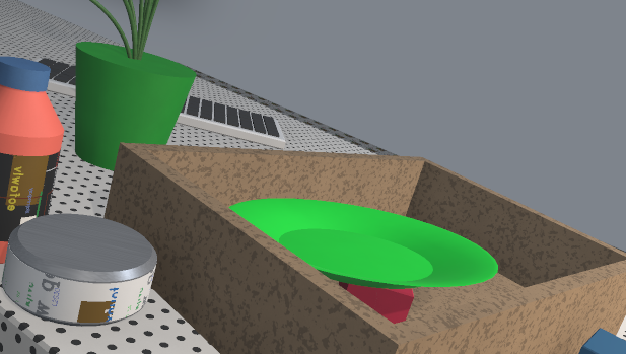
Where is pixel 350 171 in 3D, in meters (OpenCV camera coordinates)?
(0.037, -0.005, 0.627)

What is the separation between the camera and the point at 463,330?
334 millimetres

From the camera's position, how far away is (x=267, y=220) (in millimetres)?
494

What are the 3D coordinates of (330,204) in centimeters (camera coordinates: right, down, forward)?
(1.5, 2.4, 56.0)

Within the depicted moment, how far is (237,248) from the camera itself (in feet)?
1.200

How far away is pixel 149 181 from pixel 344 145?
63.2cm

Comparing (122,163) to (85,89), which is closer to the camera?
(122,163)

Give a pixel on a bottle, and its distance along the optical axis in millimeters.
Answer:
(3, 161), 380 millimeters

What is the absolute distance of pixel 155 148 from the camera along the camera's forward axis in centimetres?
46.5

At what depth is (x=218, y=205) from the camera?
1.285 ft

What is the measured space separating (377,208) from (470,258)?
21.8 cm

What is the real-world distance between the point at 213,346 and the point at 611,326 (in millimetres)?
367

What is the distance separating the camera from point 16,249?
1.173ft

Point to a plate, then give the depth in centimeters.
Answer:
[369,244], 49.9 centimeters

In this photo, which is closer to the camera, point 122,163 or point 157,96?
point 122,163

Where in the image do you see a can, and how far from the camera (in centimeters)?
(78, 269), 35.1 centimeters

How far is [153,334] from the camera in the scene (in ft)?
1.233

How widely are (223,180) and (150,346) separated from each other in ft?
0.592

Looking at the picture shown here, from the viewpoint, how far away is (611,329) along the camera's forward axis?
562 millimetres
